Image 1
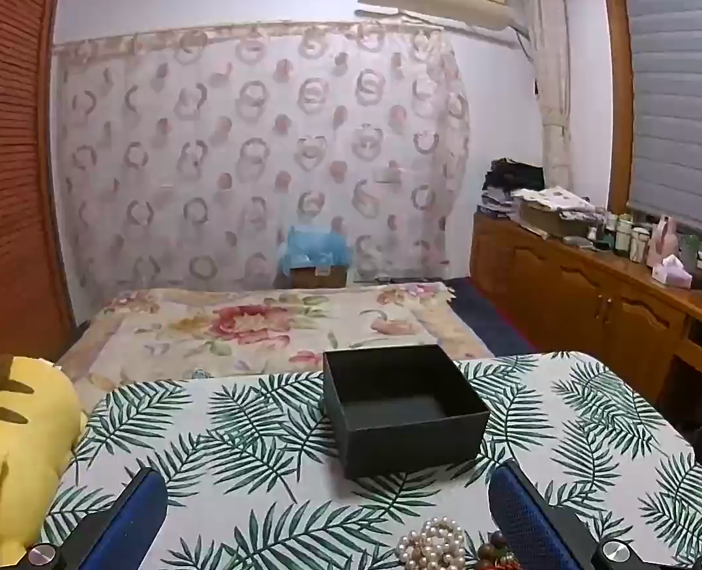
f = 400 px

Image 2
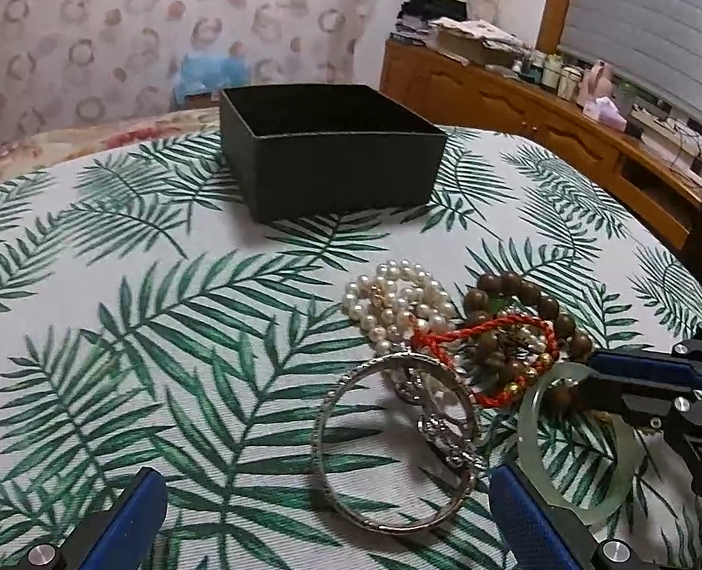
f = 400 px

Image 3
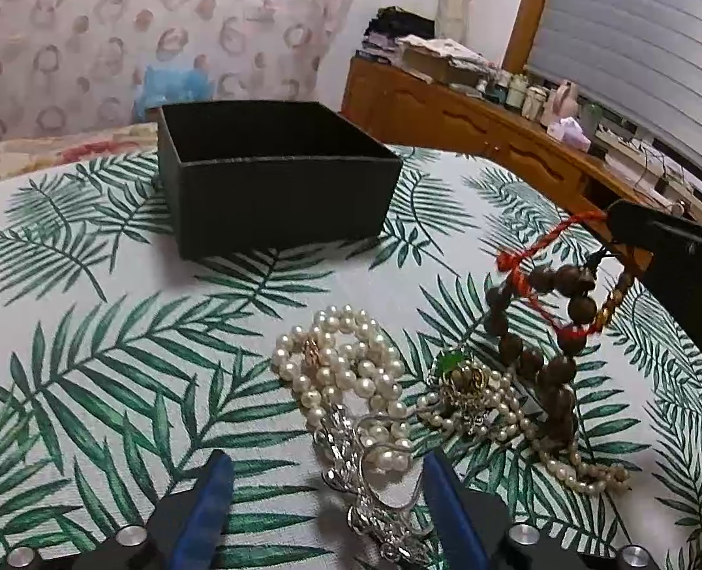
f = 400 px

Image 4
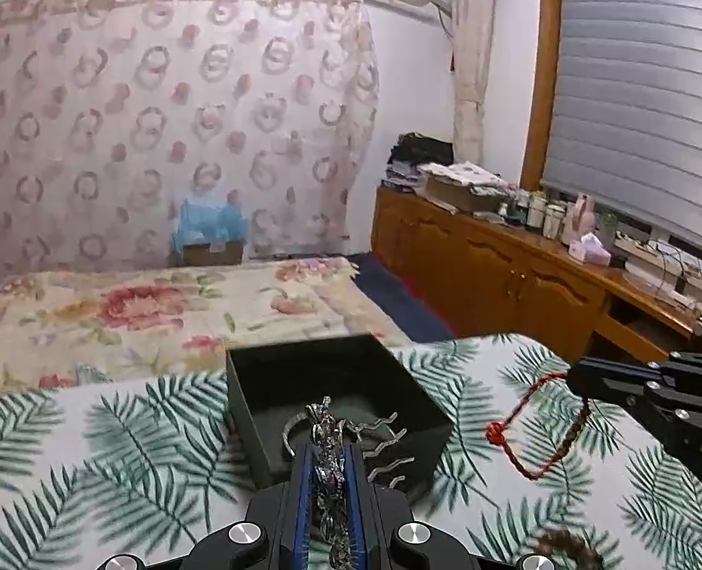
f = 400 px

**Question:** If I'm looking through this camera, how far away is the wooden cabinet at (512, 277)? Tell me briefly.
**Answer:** 60.4 inches, roughly.

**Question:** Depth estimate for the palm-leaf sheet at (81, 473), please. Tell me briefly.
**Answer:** Maybe 8.4 inches.

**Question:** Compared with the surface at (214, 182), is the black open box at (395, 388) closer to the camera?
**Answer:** yes

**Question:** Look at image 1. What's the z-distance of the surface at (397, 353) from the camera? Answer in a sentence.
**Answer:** It's 16.4 inches away.

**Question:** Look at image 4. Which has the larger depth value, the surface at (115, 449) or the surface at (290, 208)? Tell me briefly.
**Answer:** Looks like the surface at (290, 208).

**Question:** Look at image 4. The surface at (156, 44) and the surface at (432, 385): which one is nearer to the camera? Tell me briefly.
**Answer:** The surface at (432, 385).

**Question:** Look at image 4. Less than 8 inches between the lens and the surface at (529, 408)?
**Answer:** no

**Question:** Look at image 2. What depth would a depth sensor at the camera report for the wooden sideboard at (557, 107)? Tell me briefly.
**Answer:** Looks like 48.9 inches.

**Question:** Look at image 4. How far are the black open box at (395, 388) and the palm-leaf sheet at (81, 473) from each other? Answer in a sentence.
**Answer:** I'd say 9.8 inches.

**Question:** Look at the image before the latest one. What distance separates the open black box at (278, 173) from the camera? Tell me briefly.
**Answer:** 7.6 inches, roughly.

